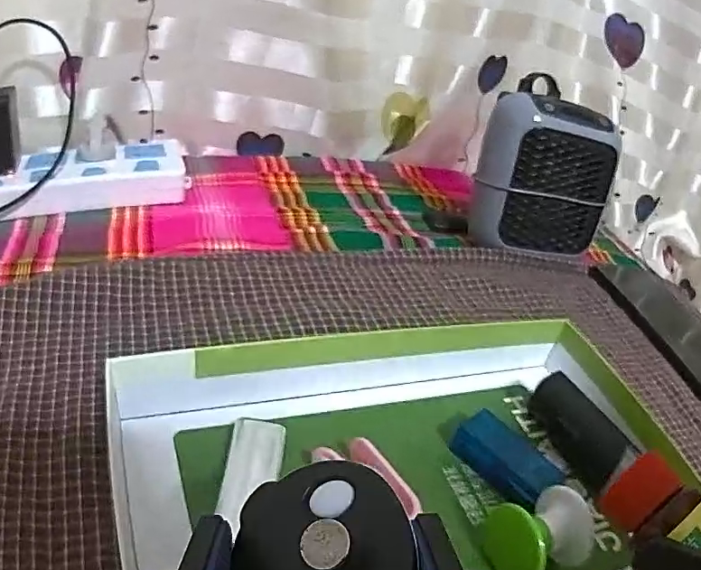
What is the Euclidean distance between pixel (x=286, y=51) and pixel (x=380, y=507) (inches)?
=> 17.4 inches
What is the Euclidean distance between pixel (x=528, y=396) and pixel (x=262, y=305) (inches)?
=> 6.2 inches
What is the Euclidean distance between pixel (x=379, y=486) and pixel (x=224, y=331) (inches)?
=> 7.7 inches
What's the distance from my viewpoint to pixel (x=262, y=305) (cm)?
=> Roughly 31.4 centimeters.
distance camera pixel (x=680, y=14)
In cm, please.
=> 50.5 centimeters from the camera.
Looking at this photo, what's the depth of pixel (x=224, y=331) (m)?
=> Around 0.288 meters.
